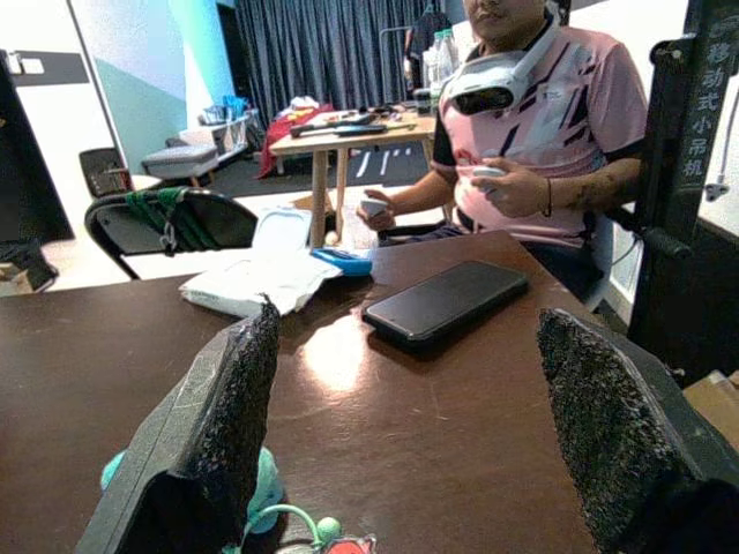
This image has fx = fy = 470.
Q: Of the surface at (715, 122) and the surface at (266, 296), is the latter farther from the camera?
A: no
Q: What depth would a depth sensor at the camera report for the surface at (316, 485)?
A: about 26.6 centimeters
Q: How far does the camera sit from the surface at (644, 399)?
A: about 7.4 centimeters
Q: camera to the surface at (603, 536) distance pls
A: about 7.8 centimeters
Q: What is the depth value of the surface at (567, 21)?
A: about 103.5 centimeters
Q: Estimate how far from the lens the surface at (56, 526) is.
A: about 26.3 centimeters
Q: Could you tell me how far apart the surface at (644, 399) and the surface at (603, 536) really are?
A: about 2.5 centimeters
